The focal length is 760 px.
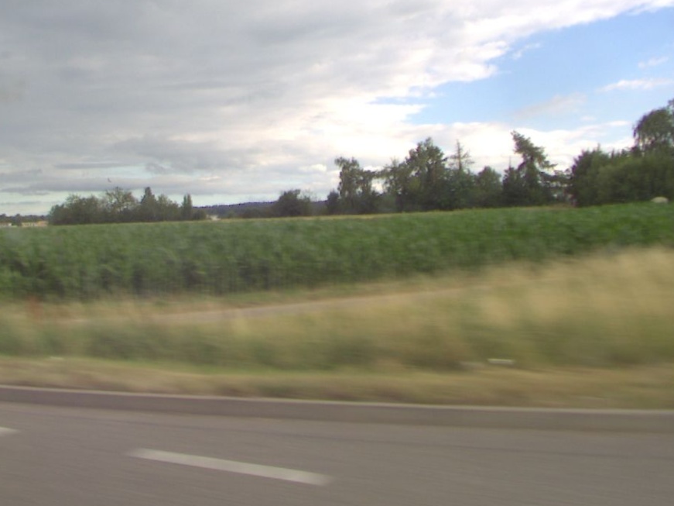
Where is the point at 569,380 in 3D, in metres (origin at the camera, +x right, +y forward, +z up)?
(2.23, 8.06, -1.21)

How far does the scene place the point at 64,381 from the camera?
299 inches

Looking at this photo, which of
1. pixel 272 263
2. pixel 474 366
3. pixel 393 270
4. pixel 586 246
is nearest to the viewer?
pixel 474 366

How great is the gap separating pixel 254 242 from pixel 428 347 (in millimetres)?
16117

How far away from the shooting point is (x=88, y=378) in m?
7.79

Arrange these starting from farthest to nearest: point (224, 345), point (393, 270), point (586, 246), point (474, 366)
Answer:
1. point (586, 246)
2. point (393, 270)
3. point (224, 345)
4. point (474, 366)

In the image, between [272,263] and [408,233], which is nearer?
[272,263]

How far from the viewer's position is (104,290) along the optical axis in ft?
68.6

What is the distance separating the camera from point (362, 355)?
435 inches

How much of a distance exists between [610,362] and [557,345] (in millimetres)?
578

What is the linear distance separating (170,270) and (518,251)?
43.9 ft

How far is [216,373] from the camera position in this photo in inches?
337

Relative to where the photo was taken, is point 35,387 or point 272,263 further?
point 272,263

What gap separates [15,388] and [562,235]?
87.7 feet

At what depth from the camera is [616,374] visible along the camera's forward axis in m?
8.66

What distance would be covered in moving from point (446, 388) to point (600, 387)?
4.83 feet

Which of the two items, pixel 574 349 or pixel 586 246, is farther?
pixel 586 246

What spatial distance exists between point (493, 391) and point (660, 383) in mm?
1797

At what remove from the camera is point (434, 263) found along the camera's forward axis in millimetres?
26911

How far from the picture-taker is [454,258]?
27.6 m

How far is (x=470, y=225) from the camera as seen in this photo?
31985 mm

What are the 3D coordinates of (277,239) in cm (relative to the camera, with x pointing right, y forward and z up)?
(-207, 2601, 43)

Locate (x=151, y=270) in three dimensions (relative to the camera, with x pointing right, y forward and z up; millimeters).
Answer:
(-5323, 21317, -485)
